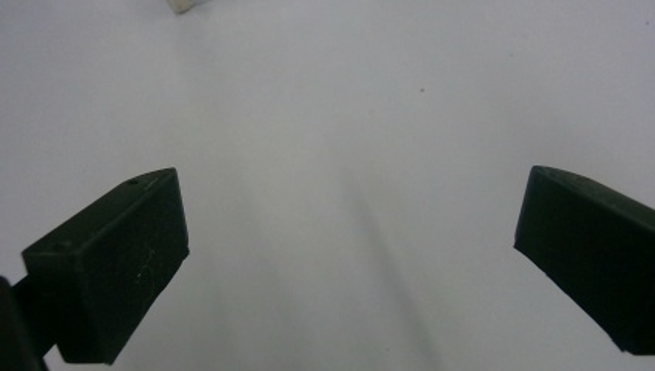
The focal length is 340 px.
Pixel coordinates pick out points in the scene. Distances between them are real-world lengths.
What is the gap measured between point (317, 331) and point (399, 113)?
13.7 centimetres

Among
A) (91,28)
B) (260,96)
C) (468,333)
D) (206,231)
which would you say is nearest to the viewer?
(468,333)

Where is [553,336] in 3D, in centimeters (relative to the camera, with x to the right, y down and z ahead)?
(11.7, 7.8, 17.2)

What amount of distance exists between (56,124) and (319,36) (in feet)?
0.603

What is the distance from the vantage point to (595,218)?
0.069m

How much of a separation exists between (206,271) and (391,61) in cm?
17.6

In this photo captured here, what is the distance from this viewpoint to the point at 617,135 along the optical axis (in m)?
0.204

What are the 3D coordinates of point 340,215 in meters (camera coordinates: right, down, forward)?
(0.008, 0.018, 0.195)

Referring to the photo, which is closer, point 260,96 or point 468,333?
point 468,333

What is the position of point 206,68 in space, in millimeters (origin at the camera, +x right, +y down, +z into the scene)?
(-82, -79, 228)

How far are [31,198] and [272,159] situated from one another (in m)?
0.149

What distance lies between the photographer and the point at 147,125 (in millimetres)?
216

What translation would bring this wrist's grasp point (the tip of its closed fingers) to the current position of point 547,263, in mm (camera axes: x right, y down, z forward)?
(45, 12, -32)

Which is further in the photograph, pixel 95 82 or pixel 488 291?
pixel 95 82

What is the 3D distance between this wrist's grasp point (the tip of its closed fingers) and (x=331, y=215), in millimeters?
83

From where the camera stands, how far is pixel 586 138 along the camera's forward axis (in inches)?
8.03

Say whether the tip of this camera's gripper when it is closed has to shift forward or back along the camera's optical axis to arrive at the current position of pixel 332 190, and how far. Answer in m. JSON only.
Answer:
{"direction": "forward", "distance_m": 0.087}

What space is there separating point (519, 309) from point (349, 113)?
0.480ft

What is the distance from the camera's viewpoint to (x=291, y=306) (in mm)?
181

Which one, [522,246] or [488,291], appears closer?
[522,246]

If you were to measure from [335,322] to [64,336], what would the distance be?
138mm

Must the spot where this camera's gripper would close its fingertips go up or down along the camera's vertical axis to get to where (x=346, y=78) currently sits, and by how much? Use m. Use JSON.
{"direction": "up", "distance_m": 0.077}

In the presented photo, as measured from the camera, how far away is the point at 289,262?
0.188 meters

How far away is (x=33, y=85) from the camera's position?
22.7 centimetres

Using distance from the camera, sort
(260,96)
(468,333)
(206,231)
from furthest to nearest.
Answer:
(260,96)
(206,231)
(468,333)

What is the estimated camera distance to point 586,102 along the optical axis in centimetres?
21.1

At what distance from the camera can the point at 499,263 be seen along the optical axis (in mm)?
183
